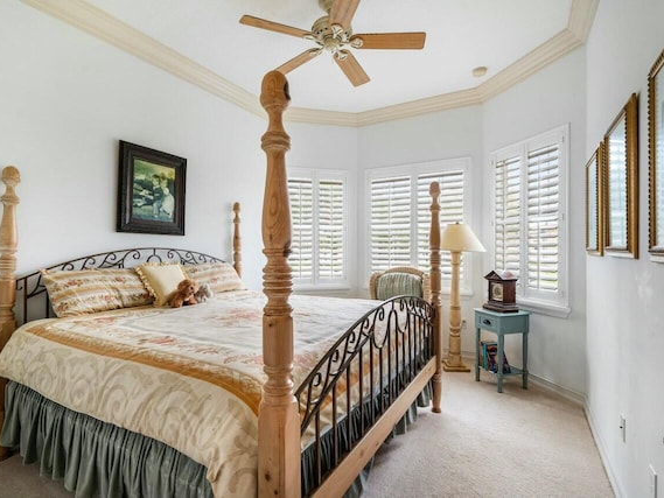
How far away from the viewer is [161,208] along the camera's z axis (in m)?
3.15

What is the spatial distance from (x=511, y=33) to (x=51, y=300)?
3915 millimetres

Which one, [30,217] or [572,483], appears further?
[30,217]

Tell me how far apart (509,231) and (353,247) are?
190cm

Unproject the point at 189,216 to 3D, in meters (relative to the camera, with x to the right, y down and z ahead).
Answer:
(-1.41, -0.32, 3.45)

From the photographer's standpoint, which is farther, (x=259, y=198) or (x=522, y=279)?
(x=259, y=198)

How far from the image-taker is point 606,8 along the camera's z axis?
2155 millimetres

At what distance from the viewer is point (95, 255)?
264 cm

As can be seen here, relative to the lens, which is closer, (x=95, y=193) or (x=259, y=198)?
(x=95, y=193)

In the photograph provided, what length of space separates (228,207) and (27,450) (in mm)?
2558

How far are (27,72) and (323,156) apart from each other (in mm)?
3002

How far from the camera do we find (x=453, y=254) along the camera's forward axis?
368cm

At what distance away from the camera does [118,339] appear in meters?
1.63

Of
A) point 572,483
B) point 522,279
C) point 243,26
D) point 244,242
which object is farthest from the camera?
point 244,242

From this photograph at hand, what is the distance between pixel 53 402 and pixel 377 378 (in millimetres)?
1656

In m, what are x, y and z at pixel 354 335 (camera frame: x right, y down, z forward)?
(0.10, 0.41, 1.65)

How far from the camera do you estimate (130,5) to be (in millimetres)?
2555

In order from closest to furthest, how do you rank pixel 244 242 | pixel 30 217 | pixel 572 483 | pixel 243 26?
pixel 572 483, pixel 30 217, pixel 243 26, pixel 244 242

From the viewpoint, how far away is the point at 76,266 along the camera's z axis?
2.53 meters

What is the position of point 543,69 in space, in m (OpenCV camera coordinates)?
(1.92, -1.64, 3.21)

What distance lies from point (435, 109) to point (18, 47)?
12.5ft

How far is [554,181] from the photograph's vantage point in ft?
10.2

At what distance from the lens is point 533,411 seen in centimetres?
272
